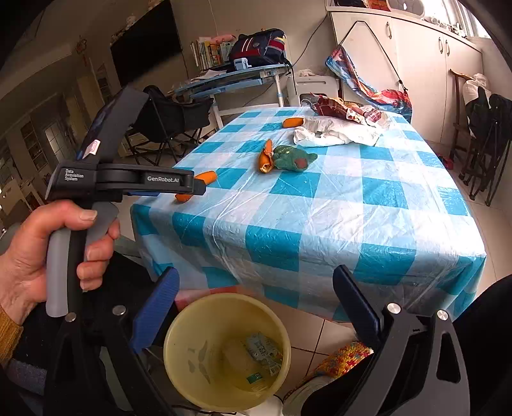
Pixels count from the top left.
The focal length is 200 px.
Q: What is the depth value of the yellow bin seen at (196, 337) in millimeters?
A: 336 mm.
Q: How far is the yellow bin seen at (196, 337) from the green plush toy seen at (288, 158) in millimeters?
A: 376 mm.
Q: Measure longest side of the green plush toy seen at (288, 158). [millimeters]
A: 55 mm.
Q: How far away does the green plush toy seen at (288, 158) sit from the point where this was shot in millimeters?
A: 245 mm.
